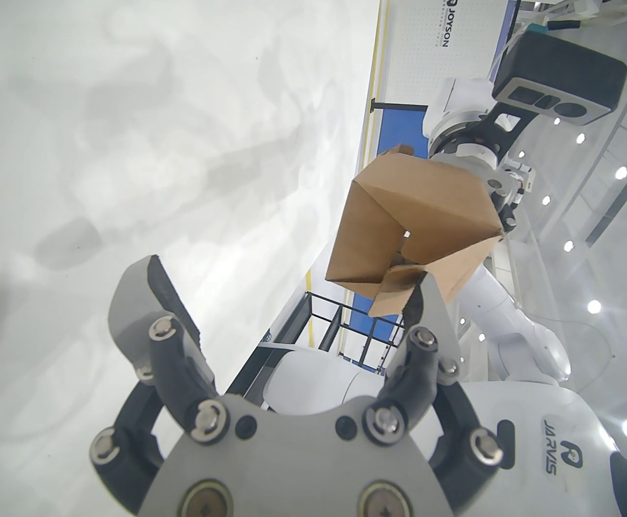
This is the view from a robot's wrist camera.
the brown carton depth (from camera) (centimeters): 12
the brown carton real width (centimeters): 9
